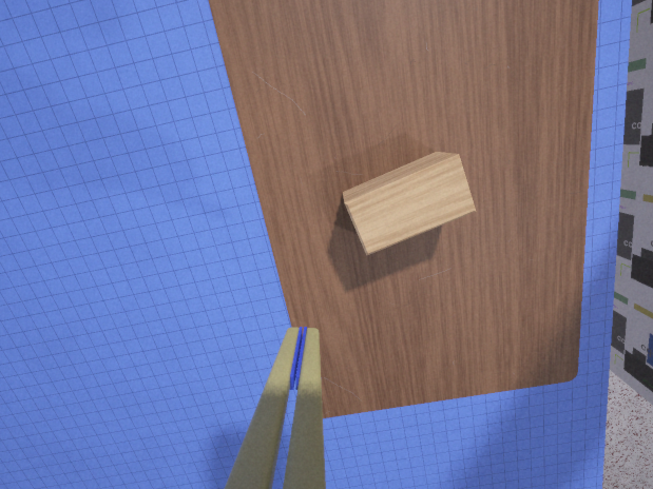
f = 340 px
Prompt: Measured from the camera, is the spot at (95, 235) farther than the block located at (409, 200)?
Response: Yes

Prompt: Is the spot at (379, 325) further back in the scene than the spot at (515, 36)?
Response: Yes

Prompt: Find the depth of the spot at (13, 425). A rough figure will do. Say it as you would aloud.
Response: Thirty centimetres

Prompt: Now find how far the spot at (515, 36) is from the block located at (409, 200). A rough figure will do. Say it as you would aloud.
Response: Twelve centimetres

